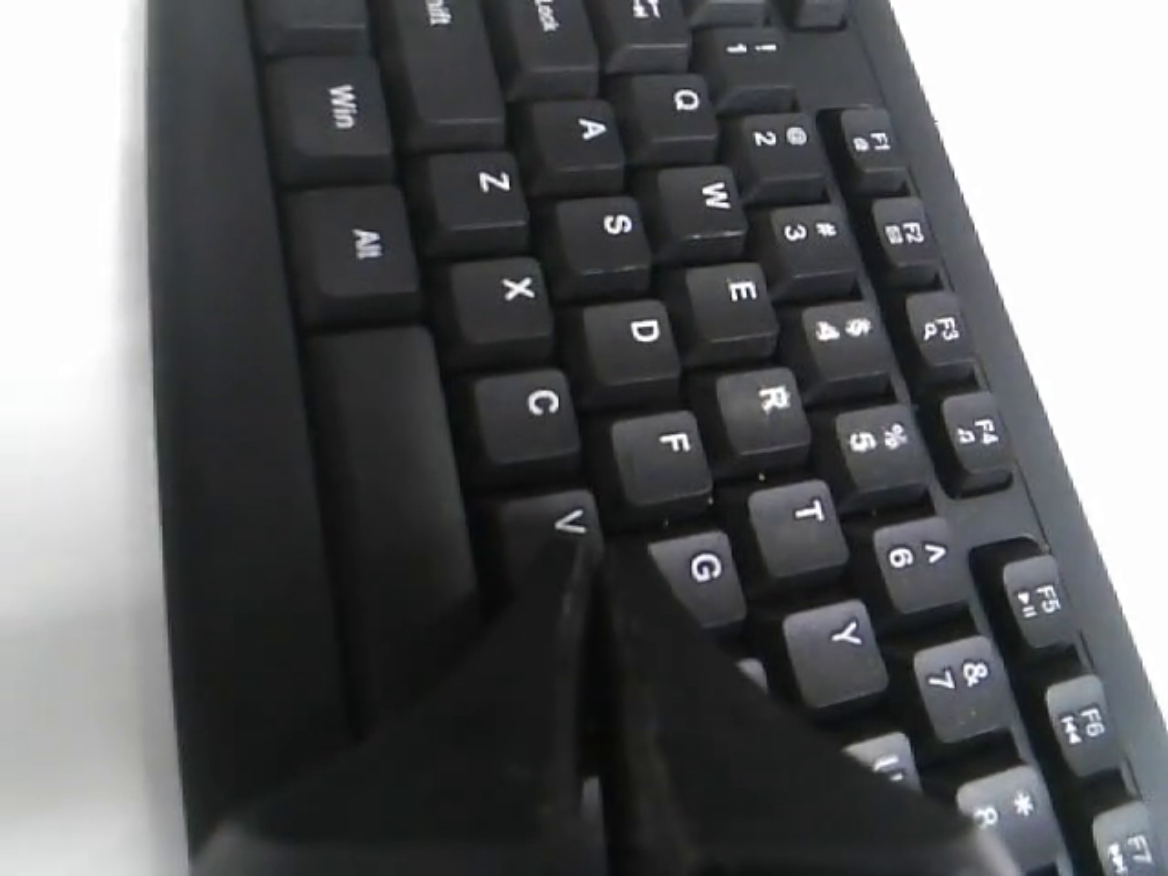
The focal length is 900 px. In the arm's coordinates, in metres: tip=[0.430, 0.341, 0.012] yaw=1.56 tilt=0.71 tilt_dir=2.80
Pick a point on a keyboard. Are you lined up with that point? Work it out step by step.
Keyboard: pixel (621, 349)
Spot straight below the gripper: (582, 655)
Error right in the image ≈ 0.005 m
Error up in the image ≈ 0.047 m
Image right, in the arm's axes = (cos(yaw), sin(yaw)) = (cos(1.56), sin(1.56)) = (0.011, 1.000)
Image up, in the arm's axes = (-sin(yaw), cos(yaw)) = (-1.000, 0.011)
Move = error right × image right + error up × image up = 0.005 × (0.011, 1.000) + 0.047 × (-1.000, 0.011) = (-0.047, 0.006) m
Target = tip + move = (0.430, 0.341) + (-0.047, 0.006) = (0.383, 0.347) m
Length of the move = √((-0.047)² + 0.006²) = 0.047 m
Lined up (within 0.02 m)? 0.047 ≥ 0.02, so no
